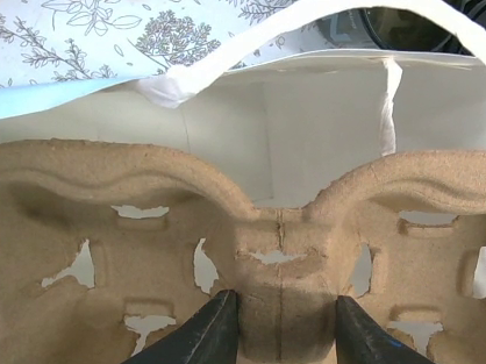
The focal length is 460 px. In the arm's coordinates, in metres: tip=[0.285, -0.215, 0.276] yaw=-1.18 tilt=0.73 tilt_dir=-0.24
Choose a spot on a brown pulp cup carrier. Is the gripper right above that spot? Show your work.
Brown pulp cup carrier: pixel (15, 211)
Spot straight below the gripper: (285, 305)
Gap right in the image ≈ -0.074 m
Gap up in the image ≈ 0.031 m
Image right, in the arm's axes = (cos(yaw), sin(yaw)) = (cos(-1.18), sin(-1.18)) = (0.381, -0.925)
Image up, in the arm's axes = (-sin(yaw), cos(yaw)) = (0.925, 0.381)
Move = gap right · image right + gap up · image up = -0.074 · (0.381, -0.925) + 0.031 · (0.925, 0.381) = (0.000, 0.080) m
New position = tip + move = (0.285, -0.215) + (0.000, 0.080) = (0.285, -0.135) m
Distance to move = √(0.000² + 0.080²) = 0.080 m
Lined up (within 0.02 m)? 0.080 ≥ 0.02, so no
